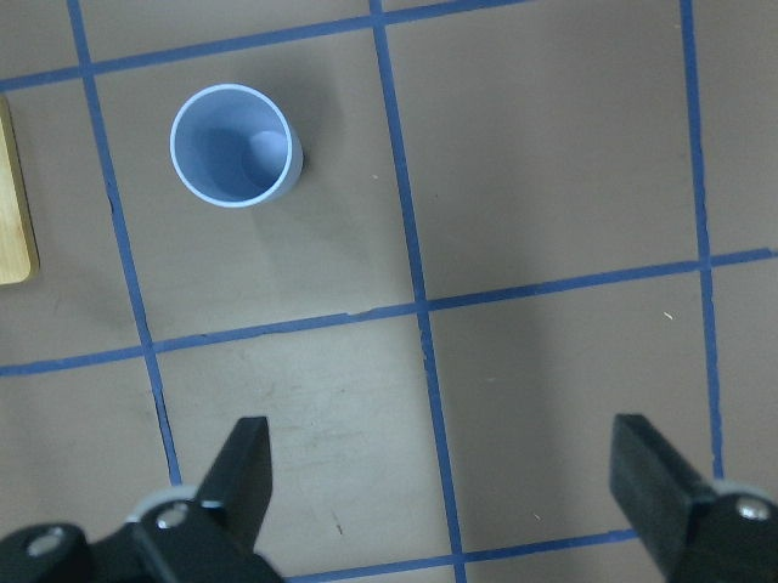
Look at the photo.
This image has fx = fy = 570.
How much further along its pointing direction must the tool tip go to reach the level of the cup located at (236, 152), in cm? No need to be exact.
About 32 centimetres

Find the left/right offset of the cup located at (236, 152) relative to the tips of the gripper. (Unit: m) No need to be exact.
Left 0.15 metres

